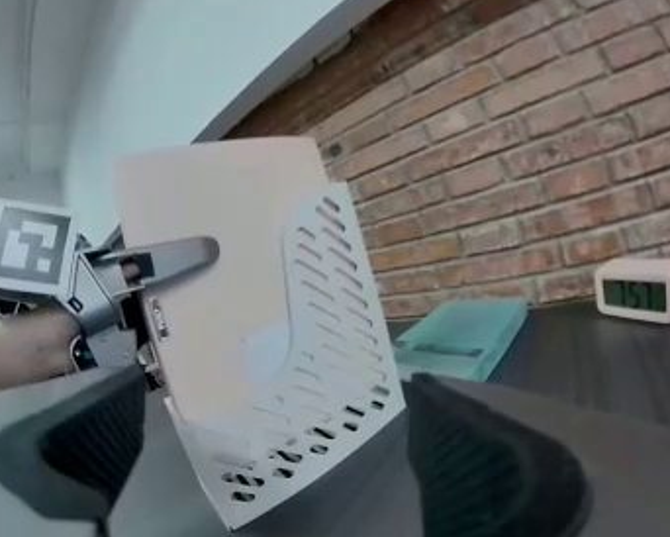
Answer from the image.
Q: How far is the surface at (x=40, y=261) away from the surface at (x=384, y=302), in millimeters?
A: 692 mm
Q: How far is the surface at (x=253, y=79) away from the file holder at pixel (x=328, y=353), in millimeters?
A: 653 mm
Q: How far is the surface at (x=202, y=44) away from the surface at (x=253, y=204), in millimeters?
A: 791 mm
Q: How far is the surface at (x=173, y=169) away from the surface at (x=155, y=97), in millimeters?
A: 1038 mm
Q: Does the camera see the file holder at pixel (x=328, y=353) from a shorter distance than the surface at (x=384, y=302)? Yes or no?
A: Yes
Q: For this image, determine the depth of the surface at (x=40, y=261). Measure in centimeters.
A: The surface at (x=40, y=261) sits about 13.5 cm away.
